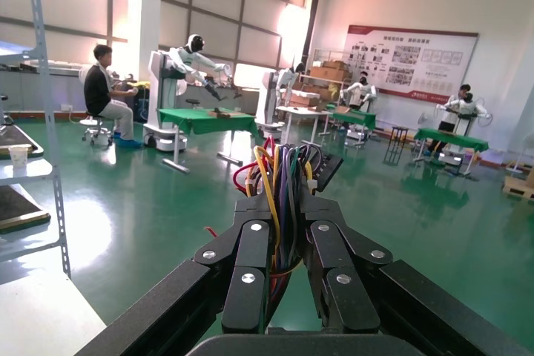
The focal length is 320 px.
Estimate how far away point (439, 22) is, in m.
6.596
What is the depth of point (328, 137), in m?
7.300
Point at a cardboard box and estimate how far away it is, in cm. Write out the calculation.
Pixel: (327, 73)
Edges: (311, 70), (349, 77)
Apparent span = sqrt((349 - 311)^2 + (77 - 70)^2) = 39 px
Real span ≈ 94.4 cm
Depth = focal length * real span / apparent span = 320 * 94.4 / 39 = 774.6 cm
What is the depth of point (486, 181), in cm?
559.0
